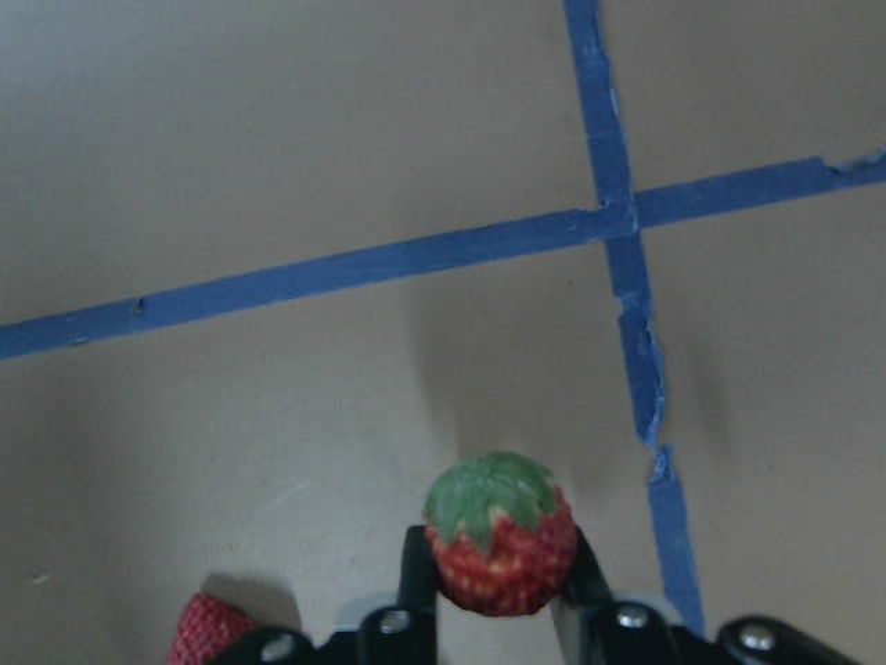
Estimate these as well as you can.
Judging by the image, how wide do you think the red strawberry located at column 500, row 529 is?
(A) 10.2 cm
(B) 5.6 cm
(C) 1.7 cm
(D) 3.1 cm
D
